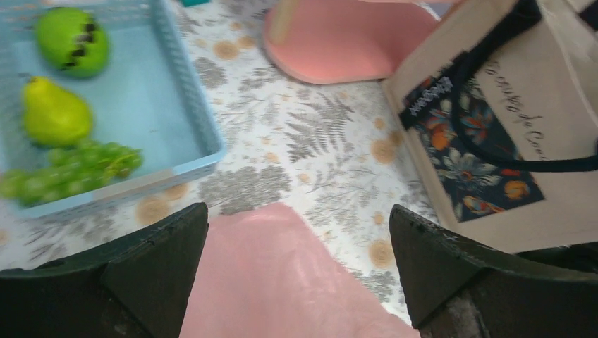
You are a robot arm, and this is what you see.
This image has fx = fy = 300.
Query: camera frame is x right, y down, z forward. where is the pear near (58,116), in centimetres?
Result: -26.9, -6.2, 33.3
